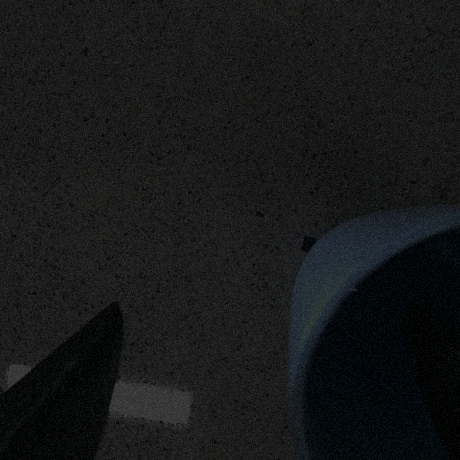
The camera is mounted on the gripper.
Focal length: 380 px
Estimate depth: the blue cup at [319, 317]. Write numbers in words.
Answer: sixty-six millimetres
